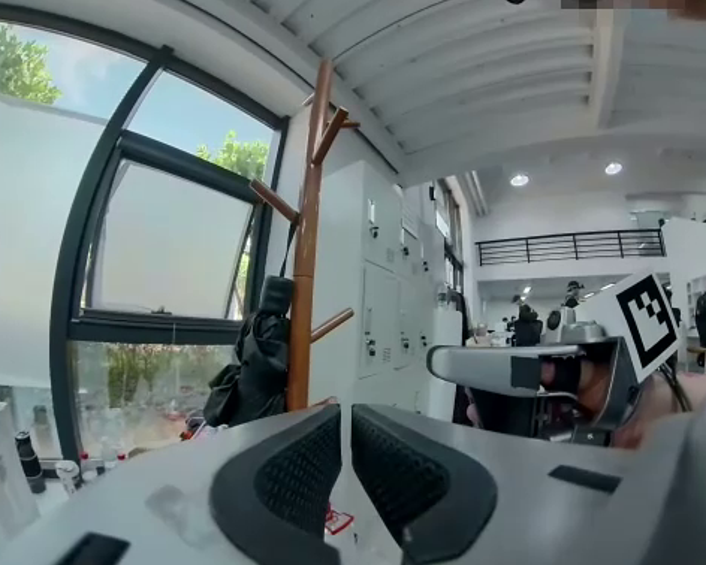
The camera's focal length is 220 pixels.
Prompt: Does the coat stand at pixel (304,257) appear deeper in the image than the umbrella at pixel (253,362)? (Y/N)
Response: Y

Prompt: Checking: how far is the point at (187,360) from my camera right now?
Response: It's roughly 95.9 centimeters from the lens.

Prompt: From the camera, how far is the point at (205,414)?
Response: Estimated at 24.4 centimeters.

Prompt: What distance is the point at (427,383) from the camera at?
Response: Around 132.9 centimeters.

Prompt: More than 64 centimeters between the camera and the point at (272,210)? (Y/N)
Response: Y

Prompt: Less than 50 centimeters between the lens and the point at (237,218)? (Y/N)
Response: N

